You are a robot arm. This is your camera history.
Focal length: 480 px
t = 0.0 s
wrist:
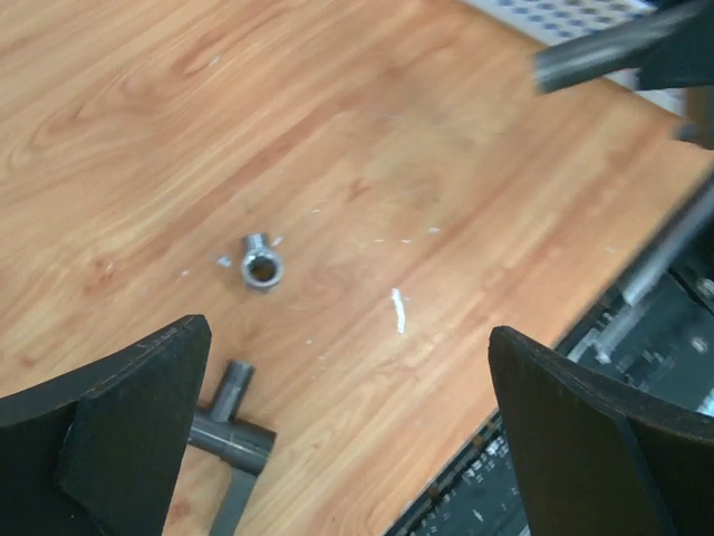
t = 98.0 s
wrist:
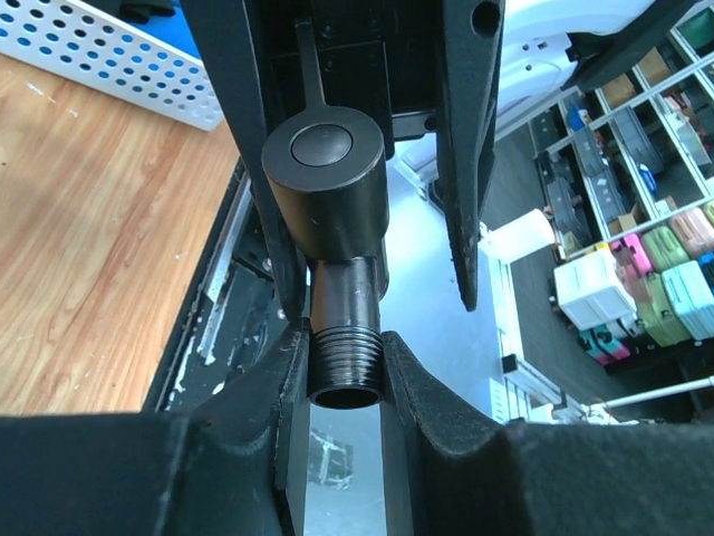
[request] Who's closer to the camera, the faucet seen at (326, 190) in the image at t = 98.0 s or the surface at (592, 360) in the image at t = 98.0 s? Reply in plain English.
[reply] Should be the faucet seen at (326, 190) in the image at t = 98.0 s.
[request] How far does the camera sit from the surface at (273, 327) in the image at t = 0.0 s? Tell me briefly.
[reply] Close to 352mm.
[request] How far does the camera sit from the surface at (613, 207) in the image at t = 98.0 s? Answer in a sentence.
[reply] It's roughly 4373mm from the lens.
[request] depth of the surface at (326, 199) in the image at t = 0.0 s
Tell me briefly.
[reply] Estimated at 376mm.
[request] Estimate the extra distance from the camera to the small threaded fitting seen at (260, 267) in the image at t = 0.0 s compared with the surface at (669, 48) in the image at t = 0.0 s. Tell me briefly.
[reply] Roughly 143mm farther from the camera.
